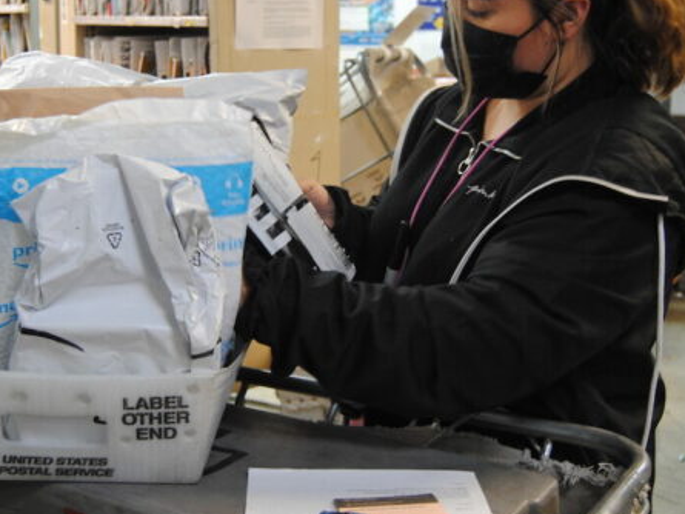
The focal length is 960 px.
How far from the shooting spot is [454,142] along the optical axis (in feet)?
4.49

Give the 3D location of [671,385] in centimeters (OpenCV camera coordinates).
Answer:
(146, 57, 441)

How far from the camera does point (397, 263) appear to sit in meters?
1.33

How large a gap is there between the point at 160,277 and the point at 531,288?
40cm

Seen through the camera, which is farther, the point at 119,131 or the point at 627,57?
the point at 627,57

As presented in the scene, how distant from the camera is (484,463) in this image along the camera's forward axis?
38.0 inches

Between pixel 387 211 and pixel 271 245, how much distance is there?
0.40 metres

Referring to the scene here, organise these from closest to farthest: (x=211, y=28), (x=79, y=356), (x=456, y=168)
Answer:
(x=79, y=356) → (x=456, y=168) → (x=211, y=28)

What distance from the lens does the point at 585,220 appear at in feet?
3.41

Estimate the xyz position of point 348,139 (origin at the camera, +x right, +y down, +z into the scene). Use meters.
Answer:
(0.03, -0.51, 4.11)

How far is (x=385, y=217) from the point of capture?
4.55ft

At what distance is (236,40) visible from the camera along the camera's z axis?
3136 millimetres

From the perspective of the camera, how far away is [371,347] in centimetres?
98

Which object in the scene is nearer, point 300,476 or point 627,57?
point 300,476

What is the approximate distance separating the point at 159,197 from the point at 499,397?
1.44 ft

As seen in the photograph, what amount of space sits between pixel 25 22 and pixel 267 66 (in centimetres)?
95

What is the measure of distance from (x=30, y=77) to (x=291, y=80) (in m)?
0.31

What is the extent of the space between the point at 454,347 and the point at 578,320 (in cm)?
14

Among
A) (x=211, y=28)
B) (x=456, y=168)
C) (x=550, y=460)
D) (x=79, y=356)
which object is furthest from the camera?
(x=211, y=28)

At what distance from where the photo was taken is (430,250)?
1.21 metres

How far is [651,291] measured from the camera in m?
1.09

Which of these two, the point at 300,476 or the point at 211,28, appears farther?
the point at 211,28

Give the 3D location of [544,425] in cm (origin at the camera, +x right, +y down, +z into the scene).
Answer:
(22, 19, 108)
